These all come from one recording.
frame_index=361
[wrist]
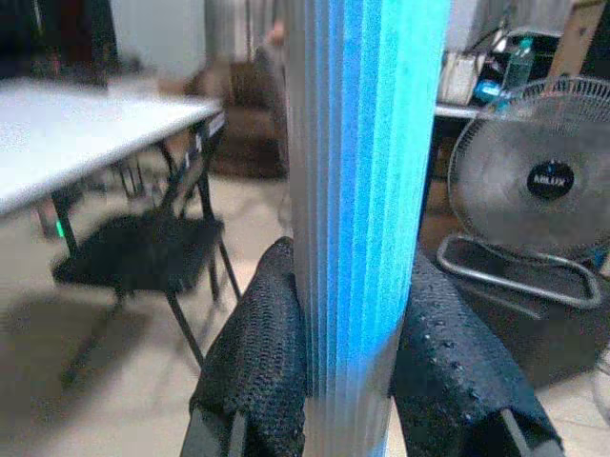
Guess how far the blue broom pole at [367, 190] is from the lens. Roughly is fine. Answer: 6 cm.
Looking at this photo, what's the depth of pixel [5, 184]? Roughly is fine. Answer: 59 cm.
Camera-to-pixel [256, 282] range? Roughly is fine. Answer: 8 cm.
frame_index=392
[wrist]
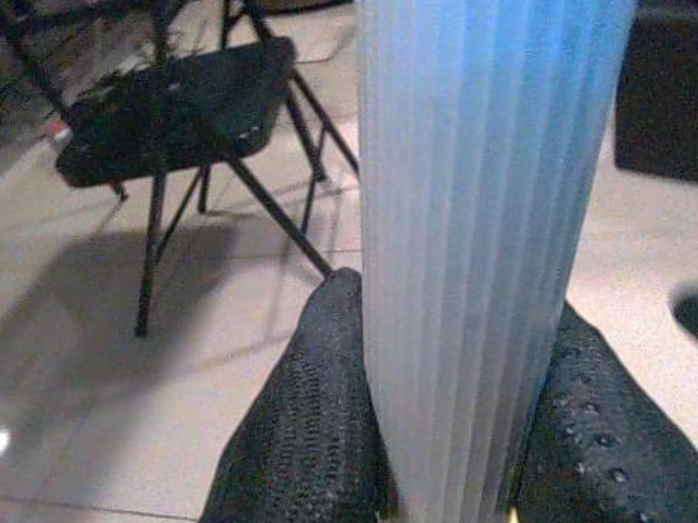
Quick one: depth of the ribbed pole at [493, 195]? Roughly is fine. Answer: 5 cm.
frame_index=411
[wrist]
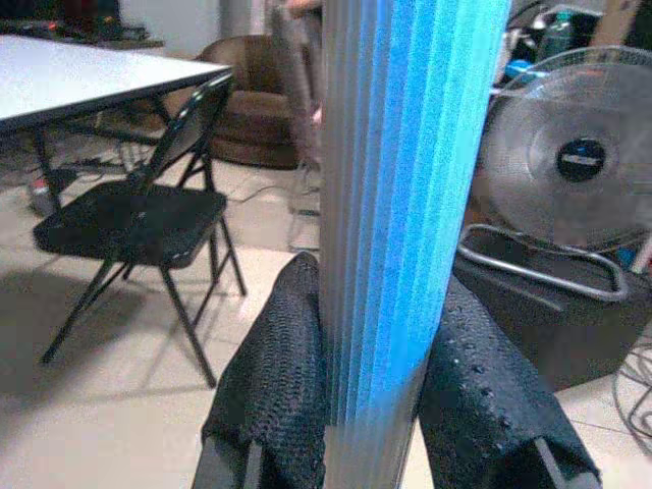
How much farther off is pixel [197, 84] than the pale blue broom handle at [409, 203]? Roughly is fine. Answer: 91 cm.
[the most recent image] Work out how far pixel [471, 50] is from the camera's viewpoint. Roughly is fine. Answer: 5 cm.
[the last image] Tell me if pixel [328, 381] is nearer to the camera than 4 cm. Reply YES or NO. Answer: NO.
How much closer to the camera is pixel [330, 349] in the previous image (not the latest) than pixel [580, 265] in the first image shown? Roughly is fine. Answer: 99 cm.
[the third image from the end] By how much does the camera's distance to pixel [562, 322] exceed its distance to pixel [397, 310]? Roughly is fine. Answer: 85 cm.
